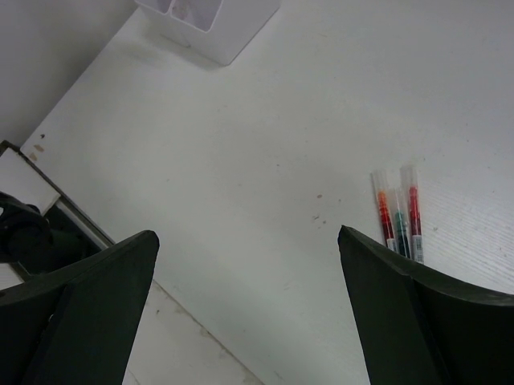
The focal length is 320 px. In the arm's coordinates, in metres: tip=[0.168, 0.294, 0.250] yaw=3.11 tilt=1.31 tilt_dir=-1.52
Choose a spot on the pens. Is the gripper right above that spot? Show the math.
Pens: at (399, 215)
Where the gripper would land: (316, 292)
Offset right in the image ≈ 0.098 m
Offset up in the image ≈ 0.077 m
Image right, in the arm's axes = (cos(yaw), sin(yaw)) = (cos(3.11), sin(3.11)) = (-1.000, 0.032)
Image up, in the arm's axes = (-sin(yaw), cos(yaw)) = (-0.032, -1.000)
Move = offset right × image right + offset up × image up = 0.098 × (-1.000, 0.032) + 0.077 × (-0.032, -1.000) = (-0.100, -0.074) m
Goal = tip + move = (0.168, 0.294) + (-0.100, -0.074) = (0.068, 0.220) m
Length of the move = √((-0.100)² + (-0.074)²) = 0.124 m
Lined up (within 0.02 m)? 0.124 ≥ 0.02, so no
